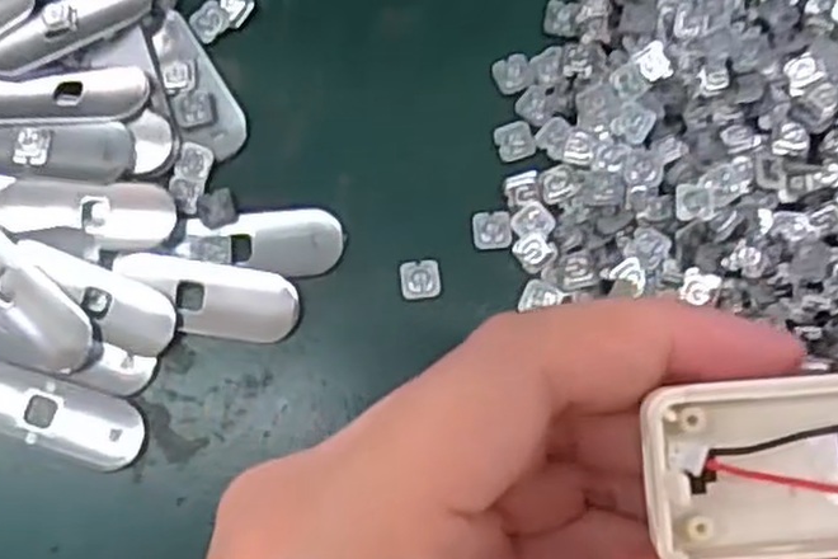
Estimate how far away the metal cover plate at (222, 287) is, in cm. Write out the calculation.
Edges: (111, 270), (299, 301)
True span ≈ 5.1 cm
Apparent span = sqrt((299 - 111)^2 + (301 - 270)^2) = 191 px
Focal length ≈ 940 px
Distance from the camera = focal length * true span / apparent span = 940 * 5.1 / 191 = 25.1 cm
